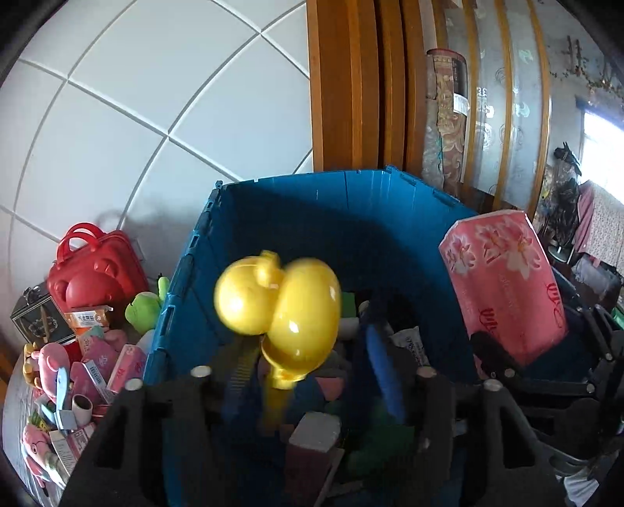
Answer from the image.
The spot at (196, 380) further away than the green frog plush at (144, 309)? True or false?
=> false
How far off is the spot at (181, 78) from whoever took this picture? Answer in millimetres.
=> About 418 mm.
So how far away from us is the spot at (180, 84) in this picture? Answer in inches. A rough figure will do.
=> Approximately 17 in.
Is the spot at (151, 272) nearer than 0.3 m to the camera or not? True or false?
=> false
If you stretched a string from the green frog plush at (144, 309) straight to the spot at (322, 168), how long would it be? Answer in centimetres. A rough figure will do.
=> About 61 cm apart.
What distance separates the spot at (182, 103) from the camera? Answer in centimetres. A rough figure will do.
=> Maybe 46 cm.
